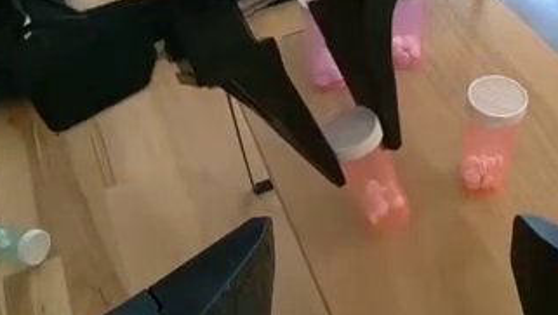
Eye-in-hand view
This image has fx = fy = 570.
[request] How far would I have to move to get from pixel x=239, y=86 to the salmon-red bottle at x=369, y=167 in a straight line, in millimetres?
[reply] Straight line: 73 mm.
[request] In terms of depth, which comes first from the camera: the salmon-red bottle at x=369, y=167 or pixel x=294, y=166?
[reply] the salmon-red bottle at x=369, y=167
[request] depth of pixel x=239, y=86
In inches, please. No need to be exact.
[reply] It's roughly 8 in from the lens.
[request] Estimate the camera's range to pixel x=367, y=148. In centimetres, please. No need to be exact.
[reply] About 23 cm.
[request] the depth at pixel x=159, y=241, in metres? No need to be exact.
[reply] I'd say 0.47 m.
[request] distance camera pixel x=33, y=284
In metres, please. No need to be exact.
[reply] 0.46 m or so.
